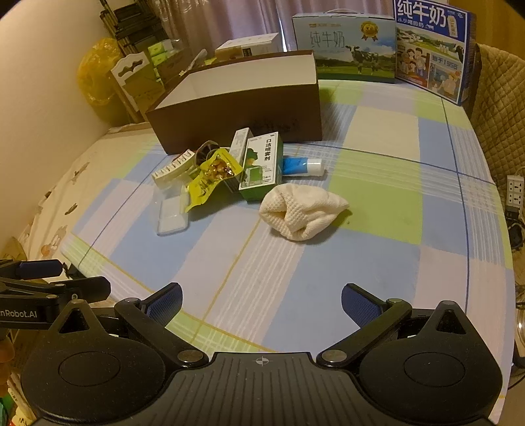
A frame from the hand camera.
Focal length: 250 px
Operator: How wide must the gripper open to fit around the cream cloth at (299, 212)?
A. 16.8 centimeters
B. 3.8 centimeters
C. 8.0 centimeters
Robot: C.
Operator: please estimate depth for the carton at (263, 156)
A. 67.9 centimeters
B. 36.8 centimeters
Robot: B.
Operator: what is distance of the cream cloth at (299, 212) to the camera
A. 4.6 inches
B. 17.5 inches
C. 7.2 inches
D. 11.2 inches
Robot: D.
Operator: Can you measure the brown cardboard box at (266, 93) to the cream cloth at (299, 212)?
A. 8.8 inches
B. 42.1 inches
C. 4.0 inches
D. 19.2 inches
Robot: A.
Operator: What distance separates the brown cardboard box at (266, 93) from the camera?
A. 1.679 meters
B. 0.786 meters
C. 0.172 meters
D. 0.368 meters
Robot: D.
